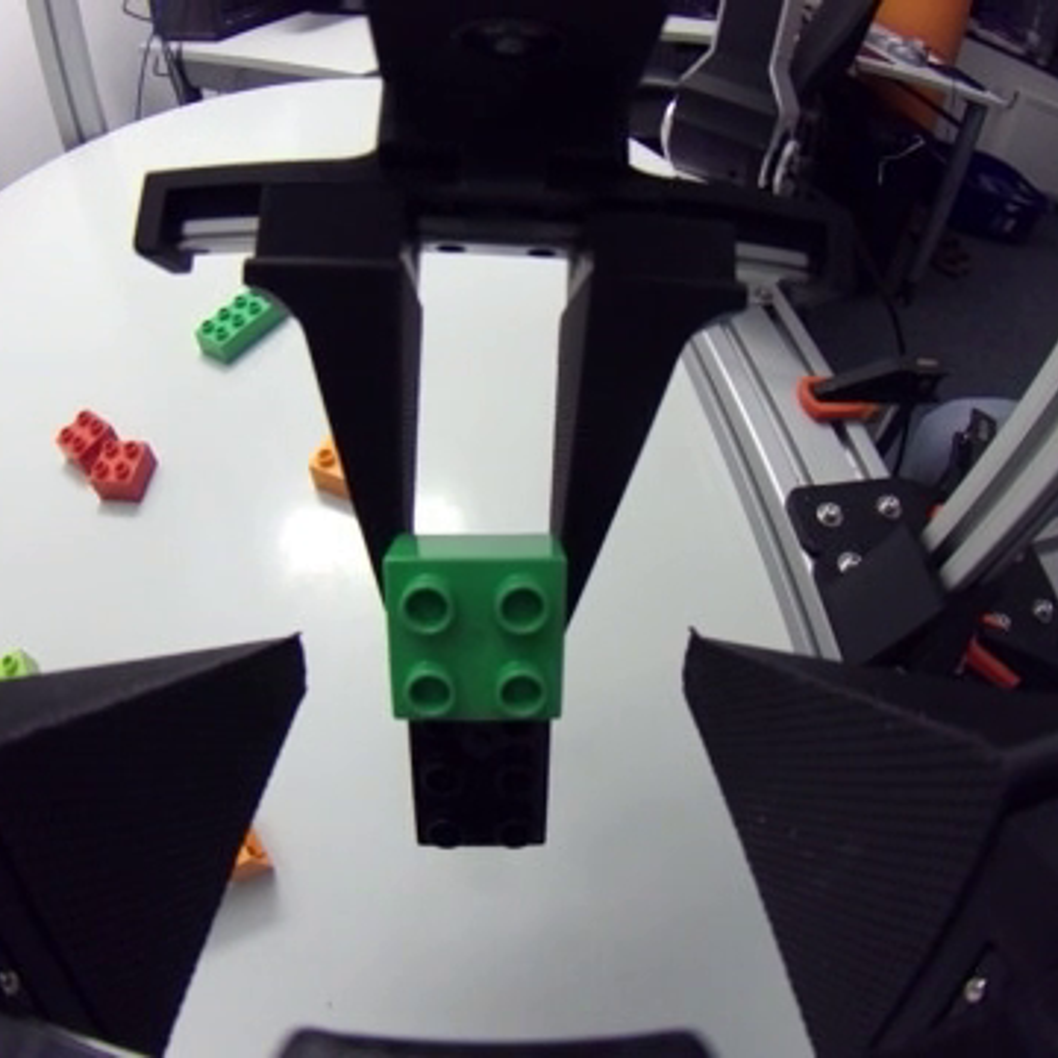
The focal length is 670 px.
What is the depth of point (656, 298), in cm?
11.6
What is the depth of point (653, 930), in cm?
22.5
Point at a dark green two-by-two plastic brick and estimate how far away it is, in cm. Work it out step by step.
Pixel: (471, 586)
Edges: (389, 627), (562, 627)
Span in pixels = 562 - 389 = 173 px
Actual span ~ 3.0 cm
Depth = focal length * actual span / span in pixels = 670 * 3.0 / 173 = 11.6 cm
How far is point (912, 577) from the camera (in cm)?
22.6
